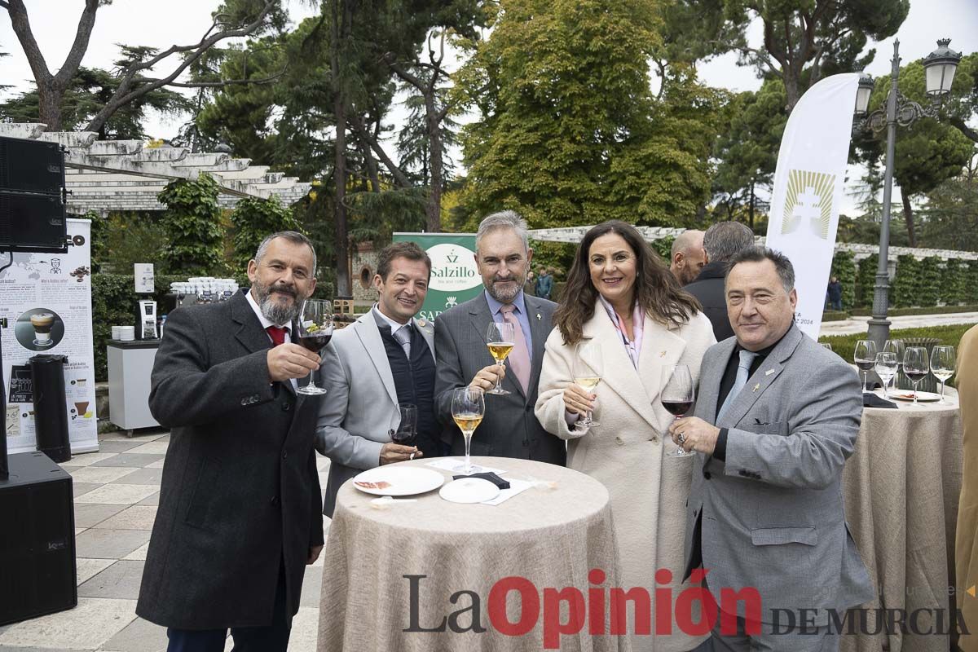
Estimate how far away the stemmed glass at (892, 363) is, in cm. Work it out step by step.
Edges: (892, 339), (884, 392)
Real size ≈ 30.1 cm
Size in pixels = sqrt((892 - 884)^2 + (392 - 339)^2) = 54 px
Focal length ≈ 620 px
Distance from the camera = focal length * real size / size in pixels = 620 * 30.1 / 54 = 345.6 cm
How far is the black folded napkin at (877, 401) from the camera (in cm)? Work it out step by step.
Edges: (862, 401), (896, 404)
Real size ≈ 16.4 cm
Size in pixels = sqrt((896 - 862)^2 + (404 - 401)^2) = 34 px
Distance from the camera = focal length * real size / size in pixels = 620 * 16.4 / 34 = 299.1 cm
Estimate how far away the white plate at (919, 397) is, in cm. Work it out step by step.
Edges: (887, 393), (943, 399)
Real size ≈ 29.4 cm
Size in pixels = sqrt((943 - 887)^2 + (399 - 393)^2) = 56 px
Distance from the camera = focal length * real size / size in pixels = 620 * 29.4 / 56 = 325.5 cm
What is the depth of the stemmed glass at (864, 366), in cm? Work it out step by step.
Edges: (872, 340), (863, 391)
Real size ≈ 29.4 cm
Size in pixels = sqrt((872 - 863)^2 + (391 - 340)^2) = 52 px
Distance from the camera = focal length * real size / size in pixels = 620 * 29.4 / 52 = 350.5 cm
